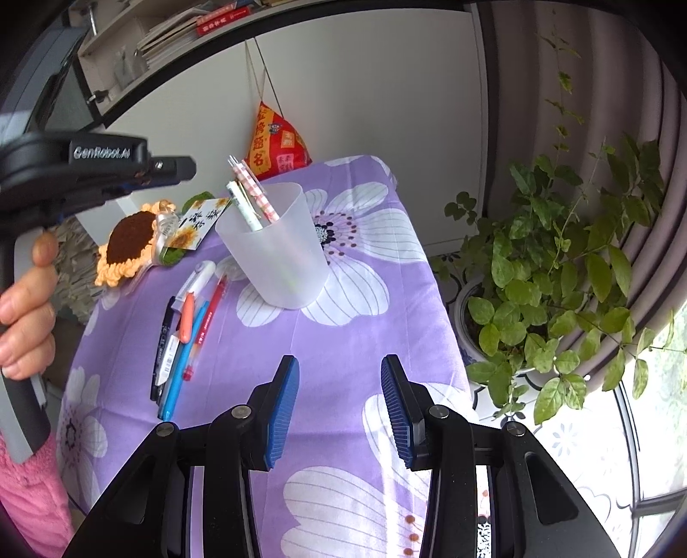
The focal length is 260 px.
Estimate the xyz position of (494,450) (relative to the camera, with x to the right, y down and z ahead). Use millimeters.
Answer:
(49, 50, 63)

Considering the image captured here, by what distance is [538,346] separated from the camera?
36.2 centimetres

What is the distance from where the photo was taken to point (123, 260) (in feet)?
1.10

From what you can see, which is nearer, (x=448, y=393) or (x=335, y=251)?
(x=448, y=393)

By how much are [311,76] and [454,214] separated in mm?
454

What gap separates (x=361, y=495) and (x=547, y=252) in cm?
42.5

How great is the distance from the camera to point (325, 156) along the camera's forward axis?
61.7 cm

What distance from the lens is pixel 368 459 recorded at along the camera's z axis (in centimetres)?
14.9

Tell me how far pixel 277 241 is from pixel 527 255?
1.290ft

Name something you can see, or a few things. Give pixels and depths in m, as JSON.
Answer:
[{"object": "purple flowered tablecloth", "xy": [357, 309], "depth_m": 0.228}, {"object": "red hanging pouch", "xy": [274, 146], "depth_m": 0.456}, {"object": "white-and-green pen", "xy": [244, 208], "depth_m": 0.207}, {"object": "potted plant", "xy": [558, 279], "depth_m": 0.337}, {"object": "crochet sunflower", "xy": [128, 241], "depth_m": 0.337}, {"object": "sunflower card", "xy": [201, 219], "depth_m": 0.360}]

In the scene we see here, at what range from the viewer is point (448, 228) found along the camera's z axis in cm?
83.2

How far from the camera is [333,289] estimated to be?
24.9 cm

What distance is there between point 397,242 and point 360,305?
8.6 cm

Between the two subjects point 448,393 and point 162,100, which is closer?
point 448,393

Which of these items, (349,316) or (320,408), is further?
(349,316)

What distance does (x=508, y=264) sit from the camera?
1.060ft

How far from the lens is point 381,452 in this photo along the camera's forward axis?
0.493 feet

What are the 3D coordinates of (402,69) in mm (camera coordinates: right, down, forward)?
(144, -525, 444)
